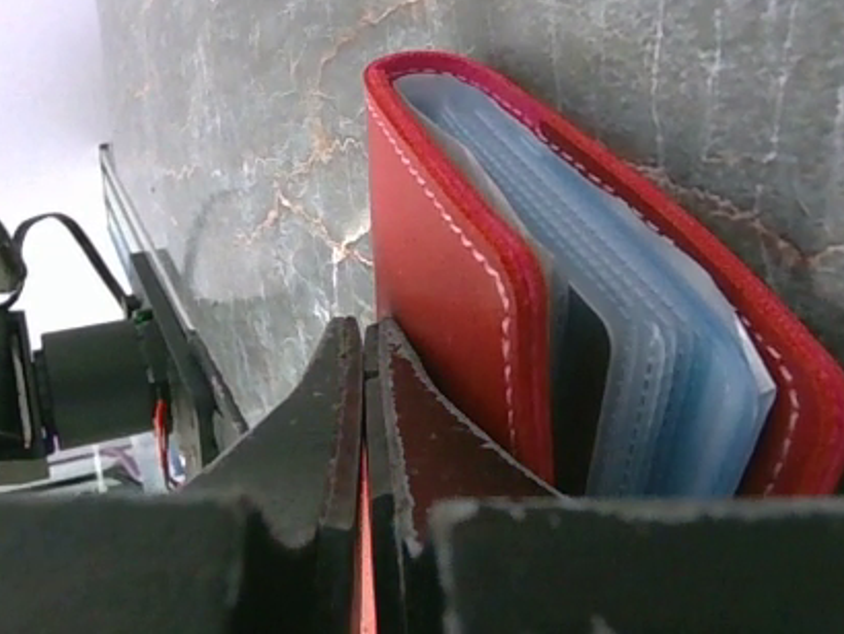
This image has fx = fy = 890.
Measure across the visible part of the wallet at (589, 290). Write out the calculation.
True size ≈ 3.2 cm
Endpoints: (475, 423), (667, 200)
Size in pixels = √((667 − 475)² + (423 − 200)²) = 294 px
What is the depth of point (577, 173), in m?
0.099
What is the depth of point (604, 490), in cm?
8.7
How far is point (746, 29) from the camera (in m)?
0.078
